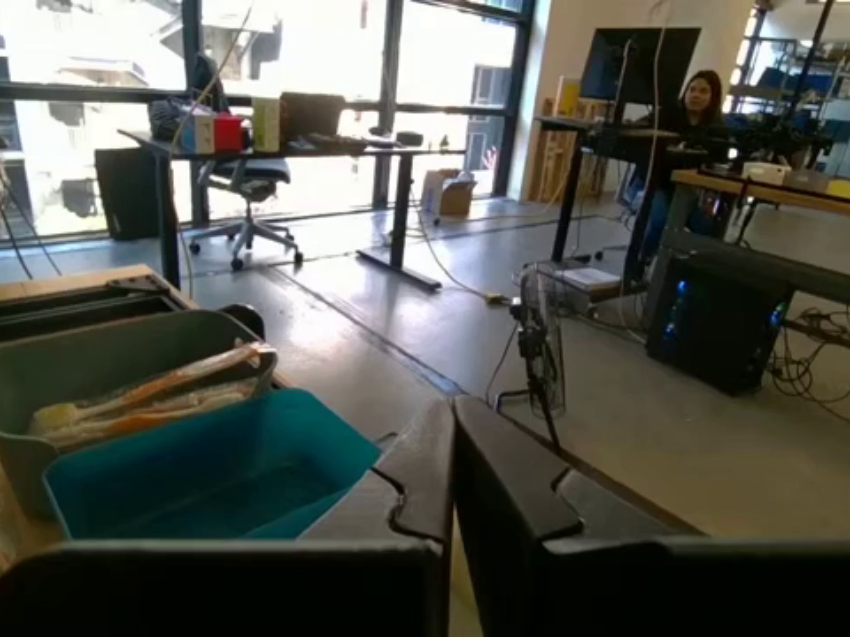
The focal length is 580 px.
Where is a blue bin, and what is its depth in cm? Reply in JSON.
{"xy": [241, 471], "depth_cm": 44.1}
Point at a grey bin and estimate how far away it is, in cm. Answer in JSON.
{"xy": [71, 365], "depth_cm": 47.0}
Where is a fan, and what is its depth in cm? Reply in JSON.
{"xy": [532, 308], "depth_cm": 193.3}
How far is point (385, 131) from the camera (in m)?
4.328
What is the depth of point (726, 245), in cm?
257.6
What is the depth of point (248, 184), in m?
3.157
